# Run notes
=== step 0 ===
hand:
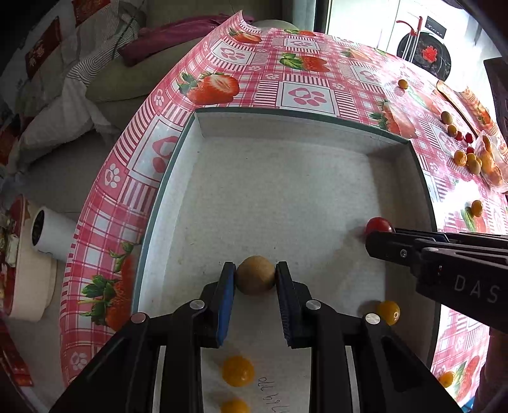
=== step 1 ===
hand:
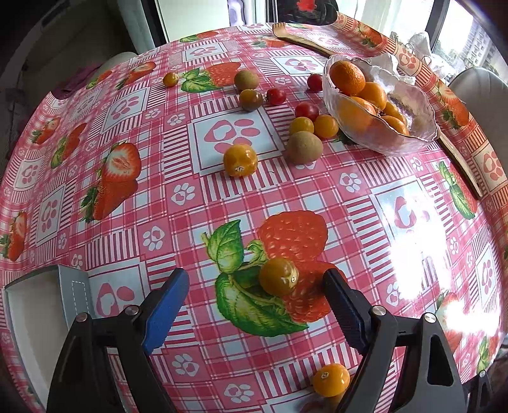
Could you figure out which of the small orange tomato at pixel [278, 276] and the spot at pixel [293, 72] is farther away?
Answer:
spot at pixel [293, 72]
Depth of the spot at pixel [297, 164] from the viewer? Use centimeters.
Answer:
14.7
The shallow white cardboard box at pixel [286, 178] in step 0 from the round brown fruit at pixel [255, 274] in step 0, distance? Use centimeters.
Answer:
8.5
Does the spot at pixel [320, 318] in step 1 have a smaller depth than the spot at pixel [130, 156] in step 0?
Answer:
yes
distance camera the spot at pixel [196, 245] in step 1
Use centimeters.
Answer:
12.7
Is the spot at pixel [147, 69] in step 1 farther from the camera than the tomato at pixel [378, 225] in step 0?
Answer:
yes
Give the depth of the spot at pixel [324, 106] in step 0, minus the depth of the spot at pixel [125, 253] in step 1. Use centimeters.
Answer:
7.4
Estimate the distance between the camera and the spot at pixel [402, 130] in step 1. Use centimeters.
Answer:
12.1
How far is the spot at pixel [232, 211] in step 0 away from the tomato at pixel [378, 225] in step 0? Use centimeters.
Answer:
11.0
